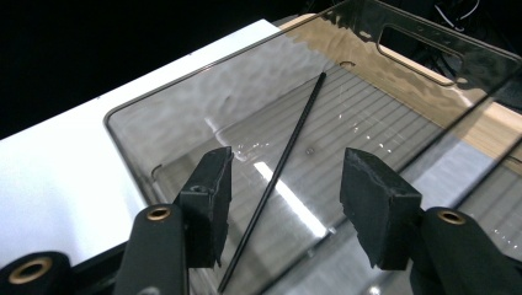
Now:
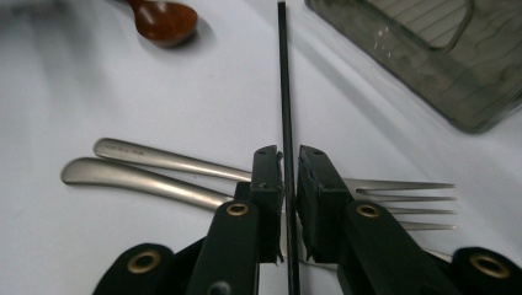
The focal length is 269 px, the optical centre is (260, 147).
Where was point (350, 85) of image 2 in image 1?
out of view
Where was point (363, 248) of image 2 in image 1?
on the gripper
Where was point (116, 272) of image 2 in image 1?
on the gripper
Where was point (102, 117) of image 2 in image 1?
out of view
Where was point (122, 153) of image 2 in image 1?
out of view
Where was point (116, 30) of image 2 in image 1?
out of view
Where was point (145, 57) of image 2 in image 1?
out of view
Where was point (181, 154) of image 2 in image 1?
out of view
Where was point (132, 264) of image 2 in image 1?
on the gripper
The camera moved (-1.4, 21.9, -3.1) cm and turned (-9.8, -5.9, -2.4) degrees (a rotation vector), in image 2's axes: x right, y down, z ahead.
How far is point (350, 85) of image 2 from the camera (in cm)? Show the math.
In image 1: out of view, so can't triangulate
Estimated depth ≈ 16.1 cm
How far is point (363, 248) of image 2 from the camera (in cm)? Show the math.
In image 1: it moves with the camera, so can't triangulate
Estimated depth ≈ 5.6 cm
